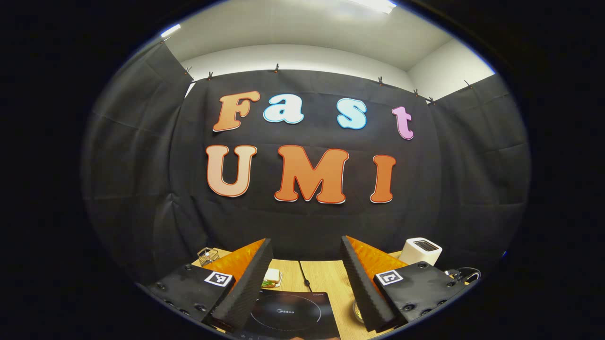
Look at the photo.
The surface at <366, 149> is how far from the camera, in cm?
about 70.6 cm

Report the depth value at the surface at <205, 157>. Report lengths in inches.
about 27.9 in

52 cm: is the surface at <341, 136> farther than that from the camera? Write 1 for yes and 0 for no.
1

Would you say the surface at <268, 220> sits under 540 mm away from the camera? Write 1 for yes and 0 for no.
0

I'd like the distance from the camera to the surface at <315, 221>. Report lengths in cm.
about 67.4 cm

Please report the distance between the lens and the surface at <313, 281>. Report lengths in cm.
about 48.0 cm

